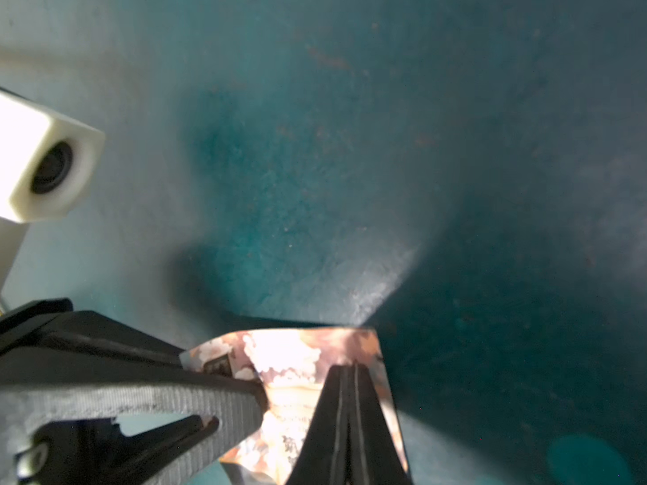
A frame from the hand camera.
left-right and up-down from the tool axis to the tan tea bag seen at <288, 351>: left: 1.9 centimeters, up: 0.0 centimeters
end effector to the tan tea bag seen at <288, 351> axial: 1.2 centimeters
